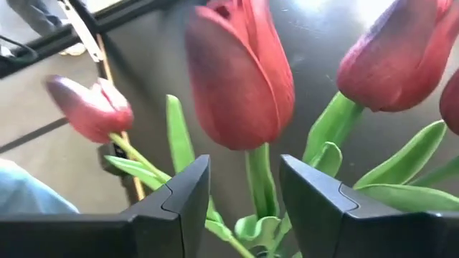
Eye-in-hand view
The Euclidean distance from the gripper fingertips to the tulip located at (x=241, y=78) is 41 mm.
